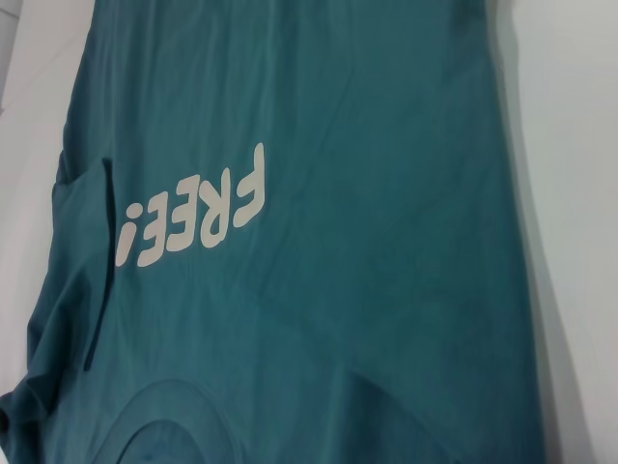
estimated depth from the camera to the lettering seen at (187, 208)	40 cm
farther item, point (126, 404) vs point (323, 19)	point (126, 404)
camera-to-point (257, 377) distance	30 cm
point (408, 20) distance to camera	28 cm
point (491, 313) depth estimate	22 cm
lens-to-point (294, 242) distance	30 cm
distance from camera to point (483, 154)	24 cm
